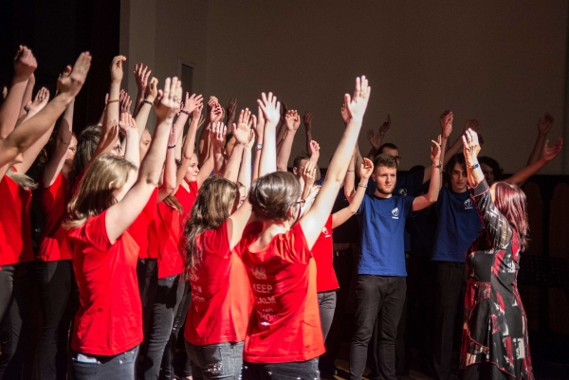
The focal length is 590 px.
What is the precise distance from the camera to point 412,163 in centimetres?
541

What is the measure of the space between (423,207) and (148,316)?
1.80m

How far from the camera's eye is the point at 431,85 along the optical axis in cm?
536

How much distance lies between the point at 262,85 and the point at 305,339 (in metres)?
4.28

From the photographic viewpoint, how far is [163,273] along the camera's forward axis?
3.30 meters

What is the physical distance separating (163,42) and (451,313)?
11.6 ft

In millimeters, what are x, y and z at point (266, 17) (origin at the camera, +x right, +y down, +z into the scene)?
(-189, -1761, 6043)

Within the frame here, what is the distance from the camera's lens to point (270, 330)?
2096mm

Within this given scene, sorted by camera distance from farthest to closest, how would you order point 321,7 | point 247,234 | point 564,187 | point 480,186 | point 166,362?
1. point 321,7
2. point 564,187
3. point 166,362
4. point 480,186
5. point 247,234

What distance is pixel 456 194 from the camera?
394 cm

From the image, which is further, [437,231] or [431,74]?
[431,74]

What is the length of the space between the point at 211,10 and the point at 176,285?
148 inches

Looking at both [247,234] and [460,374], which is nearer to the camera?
[247,234]

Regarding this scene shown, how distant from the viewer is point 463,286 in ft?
12.6

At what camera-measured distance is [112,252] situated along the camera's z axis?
2.04 metres

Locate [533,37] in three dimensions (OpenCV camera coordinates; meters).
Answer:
(2.10, -1.29, 5.00)

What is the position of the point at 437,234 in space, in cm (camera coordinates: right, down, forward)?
(101, 29, 391)

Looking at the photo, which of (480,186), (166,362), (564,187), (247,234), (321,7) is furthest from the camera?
(321,7)

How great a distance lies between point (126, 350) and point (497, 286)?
68.1 inches

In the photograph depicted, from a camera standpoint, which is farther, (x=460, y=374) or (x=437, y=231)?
(x=437, y=231)

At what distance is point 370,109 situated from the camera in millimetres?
5594

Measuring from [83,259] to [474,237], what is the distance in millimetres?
2644

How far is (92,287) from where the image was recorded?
6.70ft
